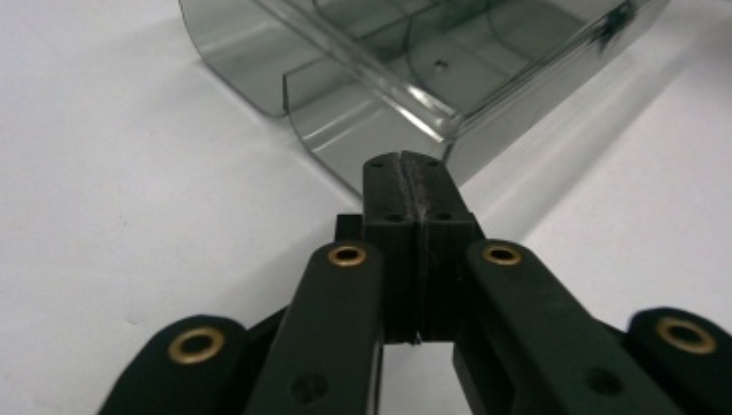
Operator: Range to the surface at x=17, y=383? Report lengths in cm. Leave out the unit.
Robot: 10.0
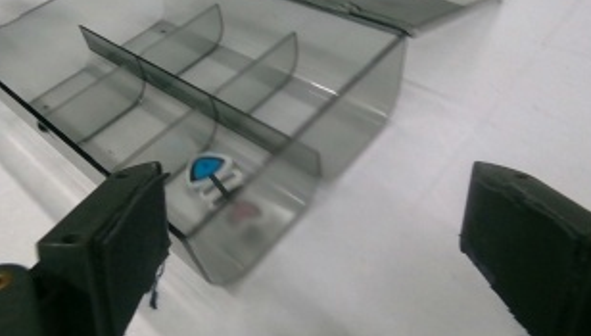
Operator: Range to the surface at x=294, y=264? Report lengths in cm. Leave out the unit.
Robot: 15.5
